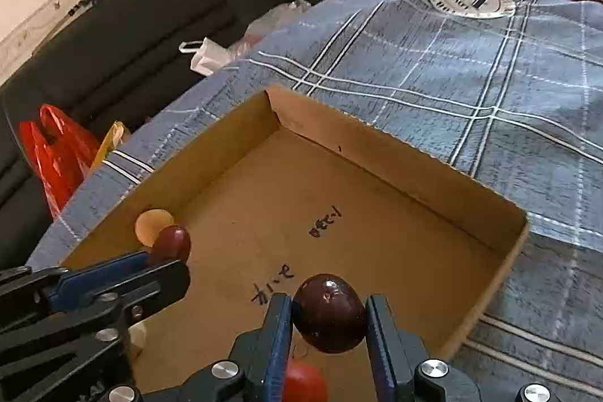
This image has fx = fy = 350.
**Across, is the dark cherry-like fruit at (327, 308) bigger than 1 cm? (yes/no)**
Yes

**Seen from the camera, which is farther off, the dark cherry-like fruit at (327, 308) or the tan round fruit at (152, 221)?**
The farther one is the tan round fruit.

